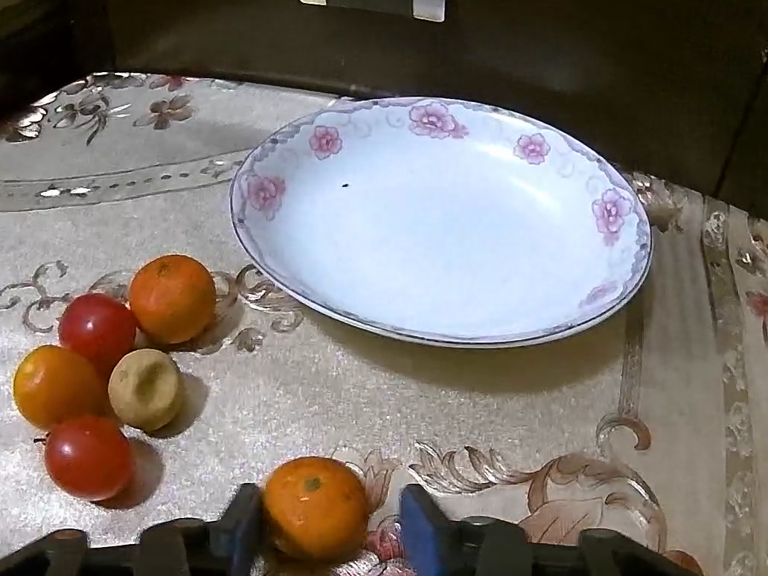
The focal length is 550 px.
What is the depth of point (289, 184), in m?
0.253
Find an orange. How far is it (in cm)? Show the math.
Pixel: (317, 515)
Endpoints: (317, 456), (317, 562)
Size in pixels = 562 - 456 = 106 px
Real size ≈ 3.1 cm
Distance from the camera = focal length × real size / size in pixels = 550 × 3.1 / 106 = 16.1 cm
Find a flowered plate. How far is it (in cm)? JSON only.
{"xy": [252, 199], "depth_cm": 22.9}
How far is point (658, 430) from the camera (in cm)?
18.2
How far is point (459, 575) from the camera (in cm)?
9.3
